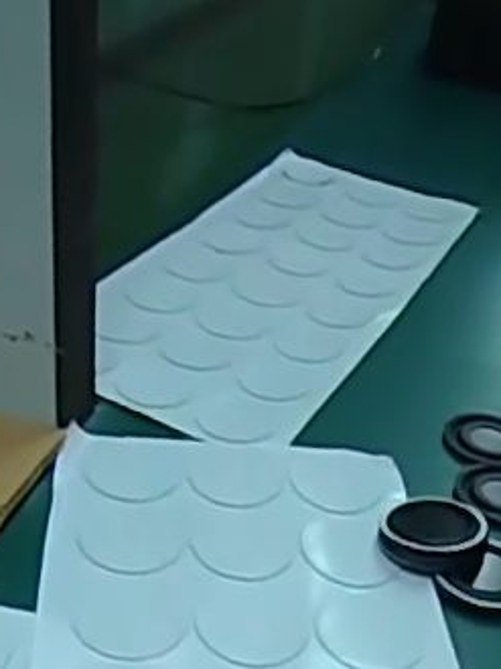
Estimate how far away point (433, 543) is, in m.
0.42
